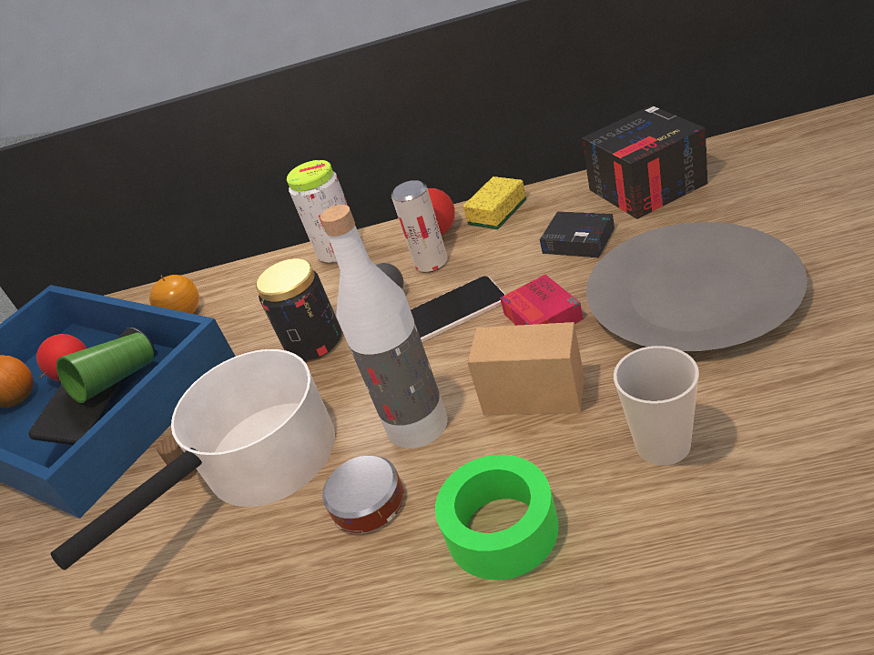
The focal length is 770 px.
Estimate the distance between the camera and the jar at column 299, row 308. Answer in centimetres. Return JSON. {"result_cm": 102}
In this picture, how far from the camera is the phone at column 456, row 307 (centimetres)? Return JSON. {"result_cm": 107}
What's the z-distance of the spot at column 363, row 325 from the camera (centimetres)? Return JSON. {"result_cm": 78}
